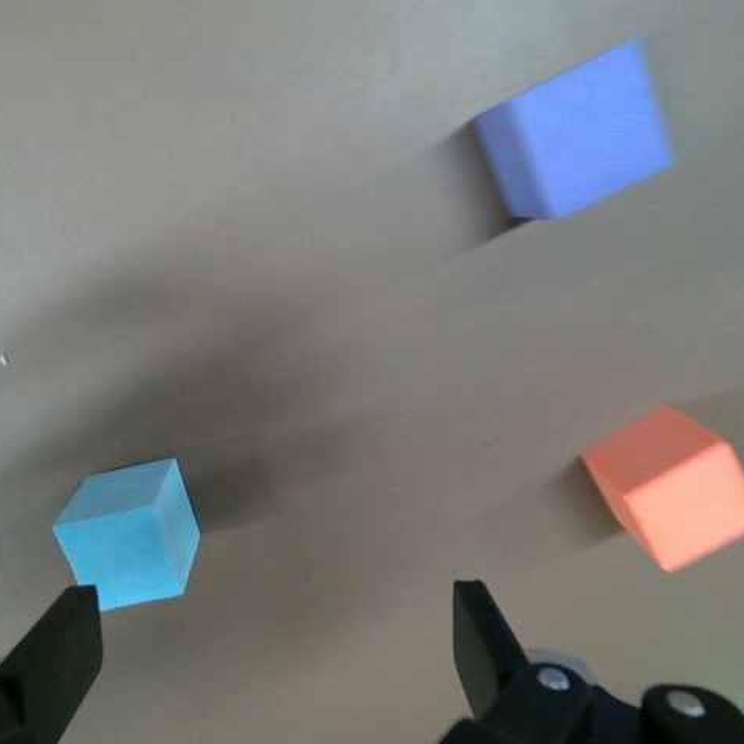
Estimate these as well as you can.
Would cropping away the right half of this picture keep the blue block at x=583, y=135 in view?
No.
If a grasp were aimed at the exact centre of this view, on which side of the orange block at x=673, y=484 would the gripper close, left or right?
Left.
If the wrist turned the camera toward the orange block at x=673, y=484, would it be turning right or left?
Right.
